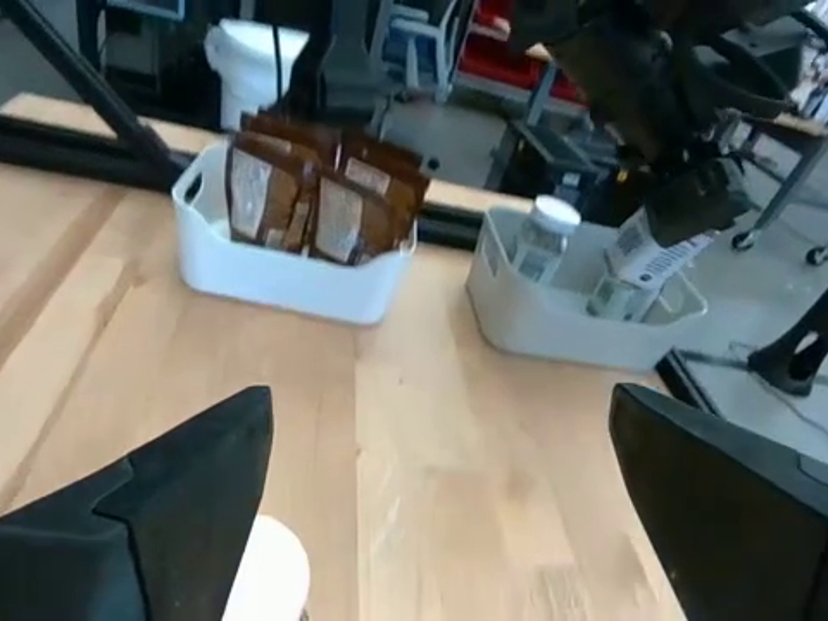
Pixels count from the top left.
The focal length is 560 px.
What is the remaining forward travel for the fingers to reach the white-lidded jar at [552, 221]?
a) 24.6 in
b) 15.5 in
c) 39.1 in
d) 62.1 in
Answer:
b
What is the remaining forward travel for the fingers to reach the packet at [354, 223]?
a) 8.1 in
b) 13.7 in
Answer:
b
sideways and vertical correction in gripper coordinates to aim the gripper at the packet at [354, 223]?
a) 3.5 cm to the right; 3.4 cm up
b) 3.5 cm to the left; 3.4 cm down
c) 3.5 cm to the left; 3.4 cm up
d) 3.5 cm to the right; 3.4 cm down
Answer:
b
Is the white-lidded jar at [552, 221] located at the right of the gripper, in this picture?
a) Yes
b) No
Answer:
a
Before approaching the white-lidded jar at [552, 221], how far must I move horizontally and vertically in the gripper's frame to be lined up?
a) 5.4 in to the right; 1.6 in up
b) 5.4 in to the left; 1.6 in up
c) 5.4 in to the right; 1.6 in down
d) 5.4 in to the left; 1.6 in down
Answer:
c
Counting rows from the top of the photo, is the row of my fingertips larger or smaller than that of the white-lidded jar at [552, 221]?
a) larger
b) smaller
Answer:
a
